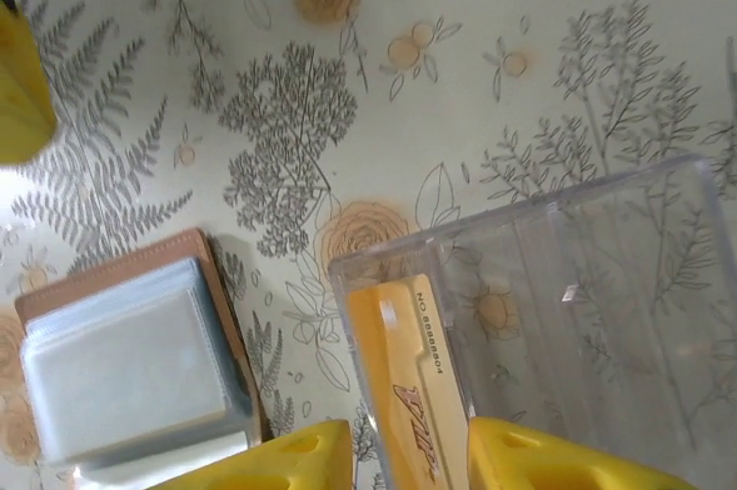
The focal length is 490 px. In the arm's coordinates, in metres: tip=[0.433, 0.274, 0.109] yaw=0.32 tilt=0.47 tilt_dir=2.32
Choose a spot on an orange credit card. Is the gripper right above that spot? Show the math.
Orange credit card: pixel (407, 394)
Spot straight below the gripper: (442, 377)
Offset right in the image ≈ -0.015 m
Offset up in the image ≈ -0.011 m
Image right, in the arm's axes = (cos(yaw), sin(yaw)) = (cos(0.32), sin(0.32)) = (0.949, 0.315)
Image up, in the arm's axes = (-sin(yaw), cos(yaw)) = (-0.315, 0.949)
Move = offset right × image right + offset up × image up = -0.015 × (0.949, 0.315) + (-0.011) × (-0.315, 0.949) = (-0.011, -0.015) m
Target = tip + move = (0.433, 0.274) + (-0.011, -0.015) = (0.422, 0.259) m
Length of the move = √((-0.011)² + (-0.015)²) = 0.019 m
Lined up (within 0.02 m)? 0.019 < 0.02, so yes
